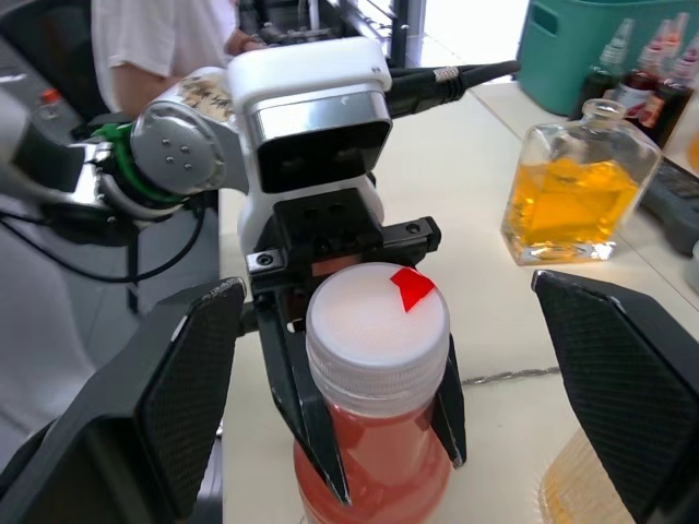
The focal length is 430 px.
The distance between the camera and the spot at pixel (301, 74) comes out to 11.3 cm.
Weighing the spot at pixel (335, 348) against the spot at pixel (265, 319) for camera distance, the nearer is the spot at pixel (335, 348).
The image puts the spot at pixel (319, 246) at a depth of 14.7 cm.
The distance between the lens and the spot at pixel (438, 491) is 15.5 cm.
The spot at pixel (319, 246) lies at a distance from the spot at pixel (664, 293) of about 36.2 cm.
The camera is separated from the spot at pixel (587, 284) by 8.3 cm.
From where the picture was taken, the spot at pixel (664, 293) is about 36.9 cm away.
